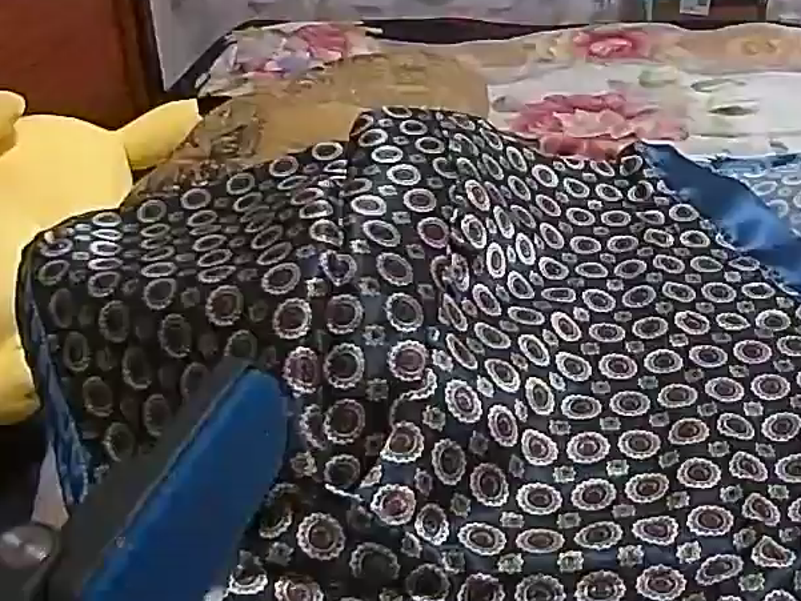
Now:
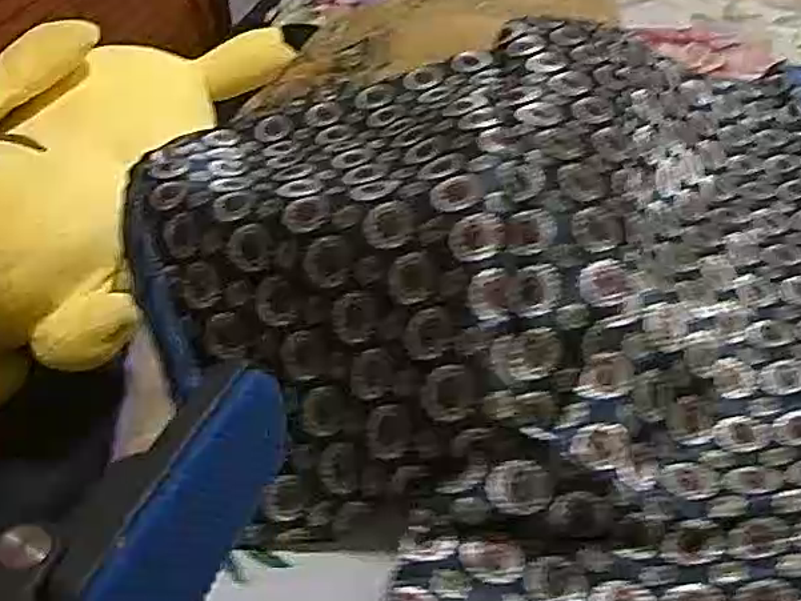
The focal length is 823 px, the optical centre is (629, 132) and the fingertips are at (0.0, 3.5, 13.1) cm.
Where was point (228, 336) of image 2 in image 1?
[98, 397]
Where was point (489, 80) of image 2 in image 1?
[337, 170]
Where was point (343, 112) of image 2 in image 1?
[211, 198]
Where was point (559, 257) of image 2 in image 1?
[369, 337]
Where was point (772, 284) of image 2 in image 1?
[590, 360]
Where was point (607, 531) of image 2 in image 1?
[399, 578]
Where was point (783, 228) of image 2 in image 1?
[610, 307]
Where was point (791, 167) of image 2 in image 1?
[629, 246]
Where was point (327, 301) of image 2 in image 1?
[177, 369]
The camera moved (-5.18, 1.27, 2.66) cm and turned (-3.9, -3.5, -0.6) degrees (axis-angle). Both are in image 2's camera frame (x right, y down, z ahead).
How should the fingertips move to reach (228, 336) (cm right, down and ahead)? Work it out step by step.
Same point in image 1: (98, 397)
Lens distortion: too large to triangulate
Depth ≈ 23.7 cm
Right of the camera ≈ -12.9 cm
Down from the camera ≈ 6.6 cm
From the fingertips = (right, down, depth) − fingertips = (-12.9, 6.6, 23.7) − (0.0, 3.5, 13.1) = (-12.9, 3.1, 10.6) cm
Would closing now pinch that exact spot? no
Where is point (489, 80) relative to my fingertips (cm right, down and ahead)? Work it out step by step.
Same point in image 1: (337, 170)
Lens distortion: too large to triangulate
Depth ≈ 33.5 cm
Right of the camera = (x − centre x) × depth / focal length = (489 − 629) × 33.5 / 823 = -5.7 cm
Down from the camera = (y − centre y) × depth / focal length = (80 − 132) × 33.5 / 823 = -2.1 cm
From the fingertips = (right, down, depth) − fingertips = (-5.7, -2.1, 33.5) − (0.0, 3.5, 13.1) = (-5.7, -5.6, 20.4) cm
Would closing now pinch that exact spot? no
